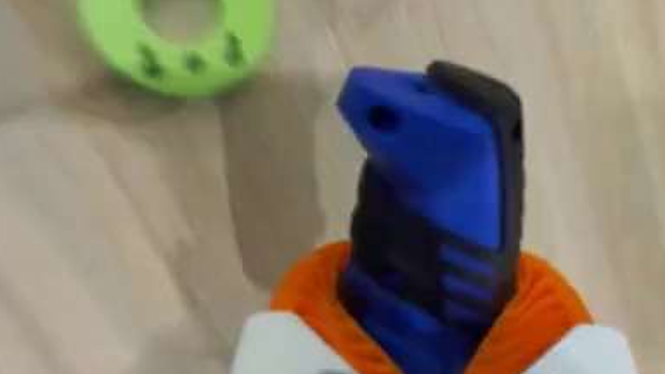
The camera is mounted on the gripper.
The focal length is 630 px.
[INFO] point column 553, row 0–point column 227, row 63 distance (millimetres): 206
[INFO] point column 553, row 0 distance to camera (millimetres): 386
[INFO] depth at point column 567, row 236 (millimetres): 427
